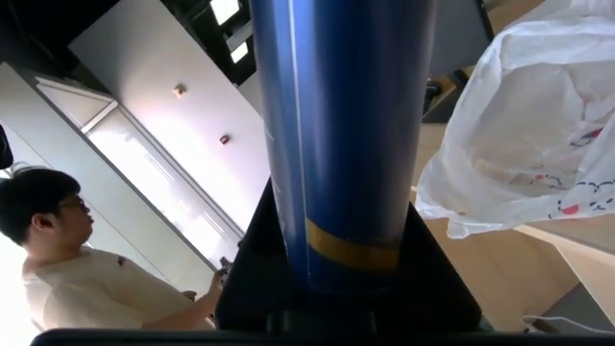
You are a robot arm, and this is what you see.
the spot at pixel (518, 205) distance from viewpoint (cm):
36.7
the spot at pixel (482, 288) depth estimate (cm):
122.3
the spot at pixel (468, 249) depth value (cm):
120.1
